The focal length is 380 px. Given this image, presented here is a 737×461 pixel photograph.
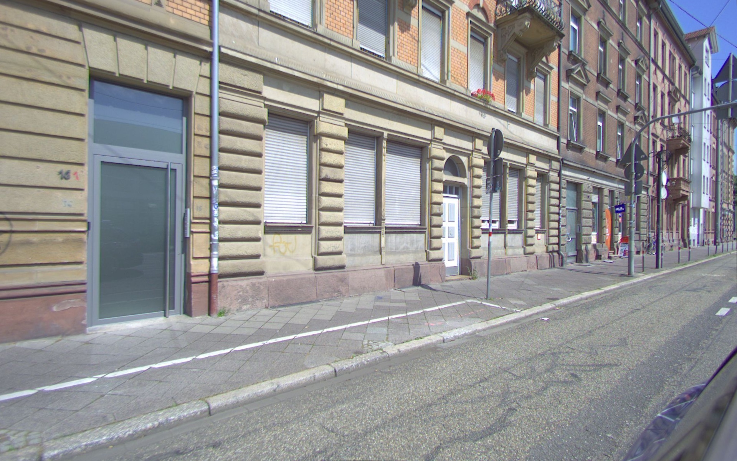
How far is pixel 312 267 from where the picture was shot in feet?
24.2

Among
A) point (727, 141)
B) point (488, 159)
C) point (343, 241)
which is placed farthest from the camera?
point (727, 141)

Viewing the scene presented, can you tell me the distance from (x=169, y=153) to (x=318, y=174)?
2.62 meters

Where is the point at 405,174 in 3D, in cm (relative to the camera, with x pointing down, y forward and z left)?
(-122, 943, -104)

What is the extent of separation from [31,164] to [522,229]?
1252cm

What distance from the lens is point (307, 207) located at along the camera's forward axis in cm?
756

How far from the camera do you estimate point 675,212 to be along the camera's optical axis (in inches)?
1104

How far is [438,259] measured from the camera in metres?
9.84

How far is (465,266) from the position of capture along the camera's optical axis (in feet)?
36.0

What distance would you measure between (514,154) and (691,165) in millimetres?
29094

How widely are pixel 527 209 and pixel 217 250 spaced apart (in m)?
10.6

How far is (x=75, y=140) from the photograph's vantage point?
4.95 metres

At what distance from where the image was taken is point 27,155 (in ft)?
15.2

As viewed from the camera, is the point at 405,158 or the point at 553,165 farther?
the point at 553,165

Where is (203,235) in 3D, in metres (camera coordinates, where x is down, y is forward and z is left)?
(0.14, 6.01, 2.53)

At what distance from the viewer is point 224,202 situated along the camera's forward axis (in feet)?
20.3

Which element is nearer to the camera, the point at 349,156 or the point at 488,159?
the point at 349,156

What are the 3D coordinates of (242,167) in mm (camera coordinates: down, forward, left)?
(-941, 6353, 2029)

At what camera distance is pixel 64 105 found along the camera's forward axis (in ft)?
16.0

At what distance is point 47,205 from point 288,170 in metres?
3.64

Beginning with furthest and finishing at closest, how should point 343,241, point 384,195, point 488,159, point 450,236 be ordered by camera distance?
point 488,159, point 450,236, point 384,195, point 343,241

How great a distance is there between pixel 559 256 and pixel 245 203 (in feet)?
41.0

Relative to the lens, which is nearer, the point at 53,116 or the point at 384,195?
the point at 53,116
